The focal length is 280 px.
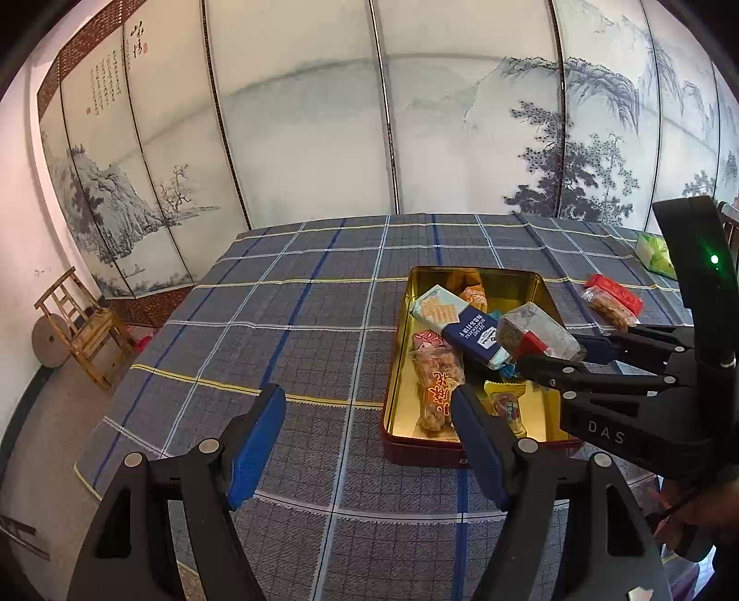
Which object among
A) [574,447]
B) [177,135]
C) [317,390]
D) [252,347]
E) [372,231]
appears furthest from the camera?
[177,135]

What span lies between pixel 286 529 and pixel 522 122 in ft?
3.008

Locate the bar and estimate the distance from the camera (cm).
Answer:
[538, 330], 16.8 cm

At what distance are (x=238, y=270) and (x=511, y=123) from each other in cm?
77.1

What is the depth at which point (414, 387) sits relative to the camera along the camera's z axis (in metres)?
0.278

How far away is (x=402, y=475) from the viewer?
0.210m

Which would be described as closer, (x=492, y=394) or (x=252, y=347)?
(x=492, y=394)

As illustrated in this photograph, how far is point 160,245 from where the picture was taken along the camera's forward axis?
1.035 meters

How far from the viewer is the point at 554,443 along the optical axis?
160 millimetres

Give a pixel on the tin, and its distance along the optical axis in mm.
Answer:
(402, 444), 190 mm

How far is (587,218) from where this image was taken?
0.677m

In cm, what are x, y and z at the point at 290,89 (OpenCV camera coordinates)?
(-21.1, -61.4, 57.8)

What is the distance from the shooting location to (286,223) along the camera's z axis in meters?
0.862

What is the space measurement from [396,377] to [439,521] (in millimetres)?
151

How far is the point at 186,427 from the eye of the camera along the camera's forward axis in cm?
26.0

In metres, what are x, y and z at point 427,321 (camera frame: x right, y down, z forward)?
(0.063, 0.007, 0.293)

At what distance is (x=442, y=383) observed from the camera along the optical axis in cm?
24.3

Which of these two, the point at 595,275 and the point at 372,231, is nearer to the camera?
the point at 595,275

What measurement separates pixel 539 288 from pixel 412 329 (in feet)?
0.580
